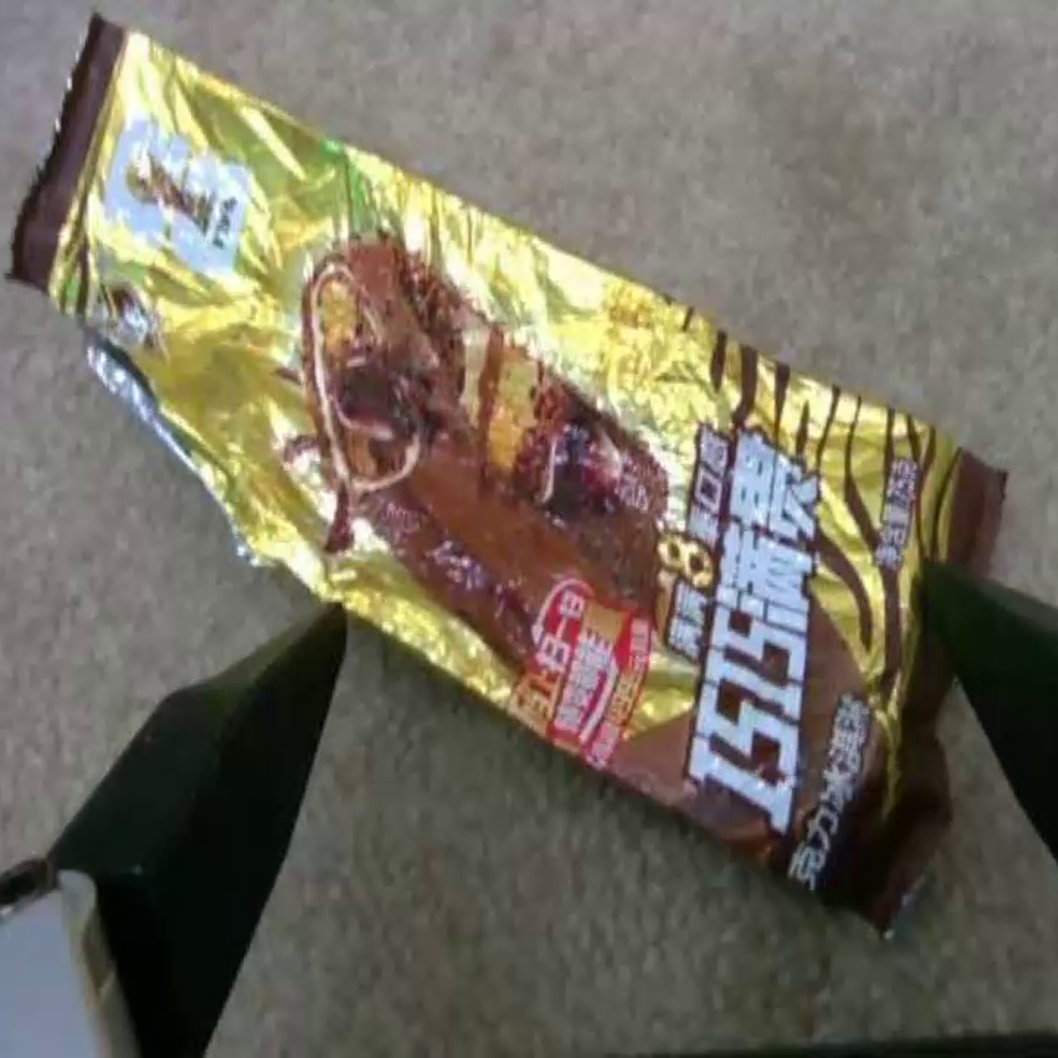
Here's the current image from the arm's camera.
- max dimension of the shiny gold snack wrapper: 20 centimeters
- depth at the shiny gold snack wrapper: 13 centimeters
